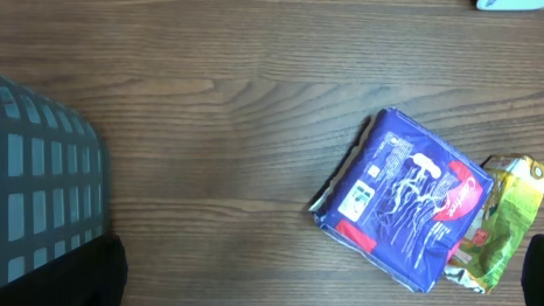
[request] Can you see if the grey basket at <25, 148> is left of the fingertips? Yes or no?
[reply] Yes
[request] Looking at the image, is the purple packet at <395, 208> situated on the gripper's left or right?
[reply] Right
[request] Please estimate the fingertips' distance from the yellow-green packet at <475, 266>. (in m)
[reply] 0.301 meters
[request] How far does the camera sit from the purple packet at <395, 208>, in m?
[reply] 0.337 meters
